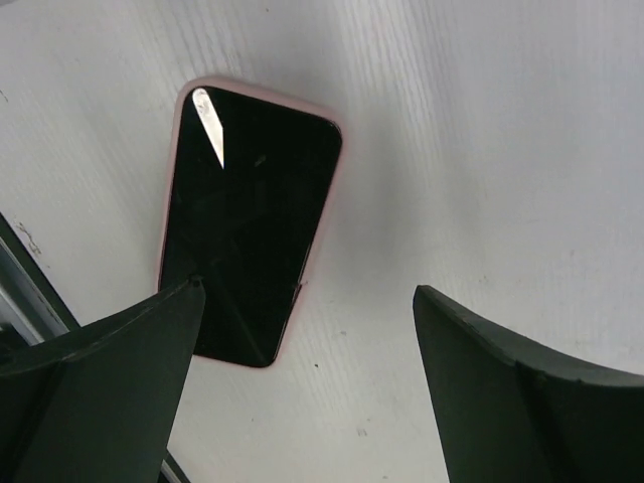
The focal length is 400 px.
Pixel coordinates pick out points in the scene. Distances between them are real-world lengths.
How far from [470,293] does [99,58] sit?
8.37 inches

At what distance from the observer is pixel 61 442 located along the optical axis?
0.071 metres

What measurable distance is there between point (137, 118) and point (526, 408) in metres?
0.184

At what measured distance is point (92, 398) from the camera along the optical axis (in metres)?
0.080

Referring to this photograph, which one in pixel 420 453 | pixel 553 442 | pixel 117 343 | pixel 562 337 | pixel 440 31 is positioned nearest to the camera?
pixel 553 442

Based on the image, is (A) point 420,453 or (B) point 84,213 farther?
(A) point 420,453

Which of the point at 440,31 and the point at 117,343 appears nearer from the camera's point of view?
the point at 117,343

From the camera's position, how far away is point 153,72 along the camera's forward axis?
17.0cm

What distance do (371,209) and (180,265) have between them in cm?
10.1

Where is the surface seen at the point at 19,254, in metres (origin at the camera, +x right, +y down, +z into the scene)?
(-0.161, 0.004, 0.210)

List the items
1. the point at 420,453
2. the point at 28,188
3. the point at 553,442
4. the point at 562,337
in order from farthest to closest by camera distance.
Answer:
the point at 420,453
the point at 562,337
the point at 28,188
the point at 553,442

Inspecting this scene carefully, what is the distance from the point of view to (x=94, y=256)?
0.210 metres

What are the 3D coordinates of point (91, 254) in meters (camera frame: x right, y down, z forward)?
(-0.122, 0.004, 0.210)

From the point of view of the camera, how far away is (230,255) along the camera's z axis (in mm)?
199

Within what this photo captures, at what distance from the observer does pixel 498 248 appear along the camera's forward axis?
0.204 metres

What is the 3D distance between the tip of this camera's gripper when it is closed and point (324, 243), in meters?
0.059

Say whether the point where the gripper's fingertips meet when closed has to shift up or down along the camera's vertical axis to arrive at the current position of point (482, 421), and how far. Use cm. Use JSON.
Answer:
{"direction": "down", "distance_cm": 2.2}

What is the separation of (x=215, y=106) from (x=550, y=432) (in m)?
0.163

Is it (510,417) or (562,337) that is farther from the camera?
(562,337)

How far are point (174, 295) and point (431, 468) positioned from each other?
9.76 inches

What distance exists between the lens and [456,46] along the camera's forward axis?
16.4cm

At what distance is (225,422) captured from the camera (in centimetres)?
26.5

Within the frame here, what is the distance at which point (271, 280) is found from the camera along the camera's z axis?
0.672 ft

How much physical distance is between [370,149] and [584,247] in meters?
0.124

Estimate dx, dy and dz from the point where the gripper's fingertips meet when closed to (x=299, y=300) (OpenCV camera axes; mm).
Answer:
(-6, 13, 68)

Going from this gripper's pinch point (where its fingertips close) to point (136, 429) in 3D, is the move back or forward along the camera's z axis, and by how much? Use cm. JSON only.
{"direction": "back", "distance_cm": 5.0}

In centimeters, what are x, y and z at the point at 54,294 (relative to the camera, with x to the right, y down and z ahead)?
(-15.0, 2.7, 22.1)
